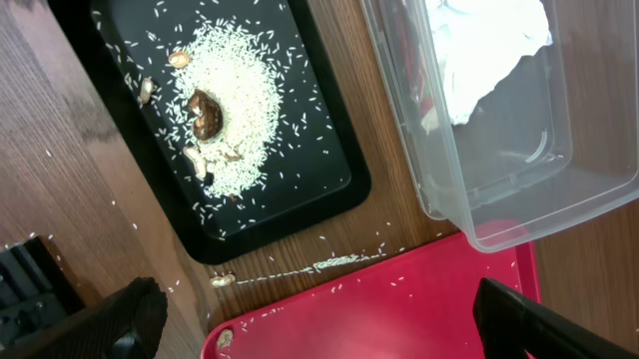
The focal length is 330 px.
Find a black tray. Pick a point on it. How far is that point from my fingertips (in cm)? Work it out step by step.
Where the fingertips would meet: at (316, 295), depth ≈ 9.5 cm
Black tray: at (300, 171), depth ≈ 33.9 cm
Forward = object depth - fingertip depth = 33.9 - 9.5 = 24.4 cm
Right of the fingertips ≈ -1.9 cm
Down from the fingertips ≈ -4.4 cm
Total distance = sqrt(forward^2 + right^2 + down^2) = sqrt(24.4^2 + (-1.9)^2 + (-4.4)^2) = 24.9 cm
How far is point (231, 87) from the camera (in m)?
0.311
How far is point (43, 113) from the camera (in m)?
0.295
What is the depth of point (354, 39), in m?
0.316
